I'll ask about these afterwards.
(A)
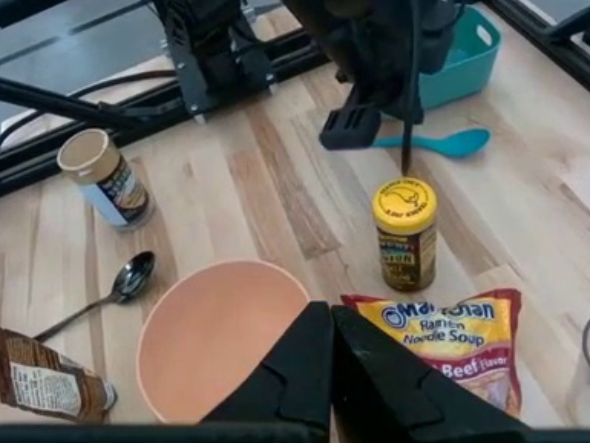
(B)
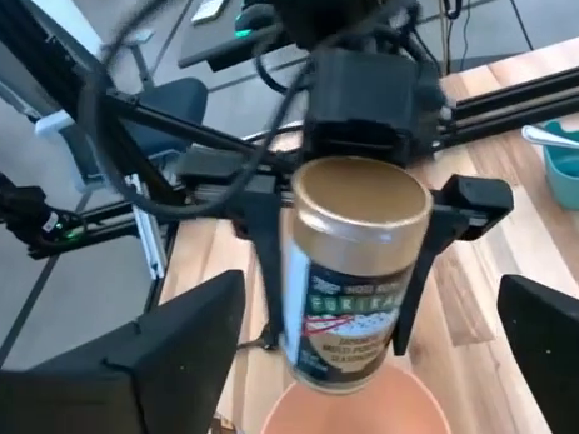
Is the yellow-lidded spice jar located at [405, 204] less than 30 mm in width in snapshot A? no
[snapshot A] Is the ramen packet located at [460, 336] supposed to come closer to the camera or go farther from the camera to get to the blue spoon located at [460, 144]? farther
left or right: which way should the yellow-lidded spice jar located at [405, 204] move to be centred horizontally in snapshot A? left
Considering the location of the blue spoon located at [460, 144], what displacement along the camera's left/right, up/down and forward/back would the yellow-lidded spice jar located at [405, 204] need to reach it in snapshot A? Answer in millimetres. 97 mm to the right, 76 mm up, 154 mm forward
